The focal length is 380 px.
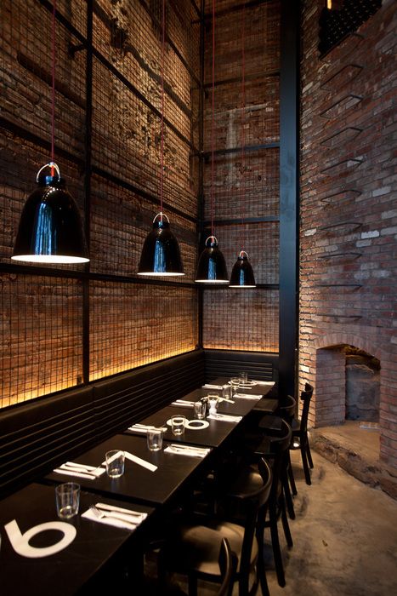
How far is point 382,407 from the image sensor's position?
352 cm

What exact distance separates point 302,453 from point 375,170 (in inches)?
110

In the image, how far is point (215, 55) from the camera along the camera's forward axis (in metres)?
5.73

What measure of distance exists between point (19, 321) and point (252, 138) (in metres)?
4.29

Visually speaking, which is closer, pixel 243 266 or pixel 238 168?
pixel 243 266

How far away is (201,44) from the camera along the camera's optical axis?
5.79m

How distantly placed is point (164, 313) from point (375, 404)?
2806 millimetres

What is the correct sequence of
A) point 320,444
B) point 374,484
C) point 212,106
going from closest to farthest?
1. point 374,484
2. point 320,444
3. point 212,106

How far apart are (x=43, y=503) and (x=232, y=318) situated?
4196 mm

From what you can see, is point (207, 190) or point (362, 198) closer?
point (362, 198)

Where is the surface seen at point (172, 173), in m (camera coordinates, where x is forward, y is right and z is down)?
(5.05, -0.34, -1.65)

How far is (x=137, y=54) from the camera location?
13.7ft

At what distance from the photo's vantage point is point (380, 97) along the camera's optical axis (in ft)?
11.9

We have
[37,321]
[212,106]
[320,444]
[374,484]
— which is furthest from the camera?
[212,106]

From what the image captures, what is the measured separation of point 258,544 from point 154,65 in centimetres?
492

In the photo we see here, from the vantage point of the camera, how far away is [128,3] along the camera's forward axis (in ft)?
13.1

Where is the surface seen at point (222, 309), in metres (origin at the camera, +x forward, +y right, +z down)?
(5.73, 0.36, 0.17)

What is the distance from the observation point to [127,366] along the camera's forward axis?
3.98m

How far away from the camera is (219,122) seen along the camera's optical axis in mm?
5742

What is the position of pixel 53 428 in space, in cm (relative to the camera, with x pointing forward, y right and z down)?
(270, -102, 92)

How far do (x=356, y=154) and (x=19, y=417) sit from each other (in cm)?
387

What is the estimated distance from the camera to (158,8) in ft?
15.3

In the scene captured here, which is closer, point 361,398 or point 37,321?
point 37,321
